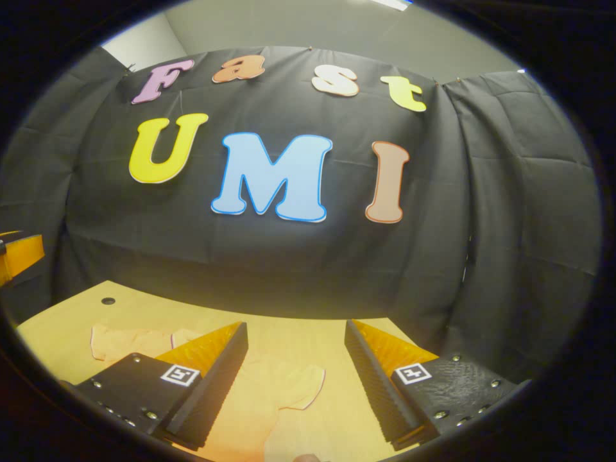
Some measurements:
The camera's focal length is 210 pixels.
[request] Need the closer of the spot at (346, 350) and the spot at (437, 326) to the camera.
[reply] The spot at (346, 350)
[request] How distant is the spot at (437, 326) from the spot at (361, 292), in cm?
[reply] Approximately 37.0 centimeters
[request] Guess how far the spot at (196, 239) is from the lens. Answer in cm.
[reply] Approximately 55.8 centimeters
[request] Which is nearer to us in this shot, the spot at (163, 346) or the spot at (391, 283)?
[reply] The spot at (163, 346)
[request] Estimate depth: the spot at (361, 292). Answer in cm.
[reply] Approximately 64.1 centimeters
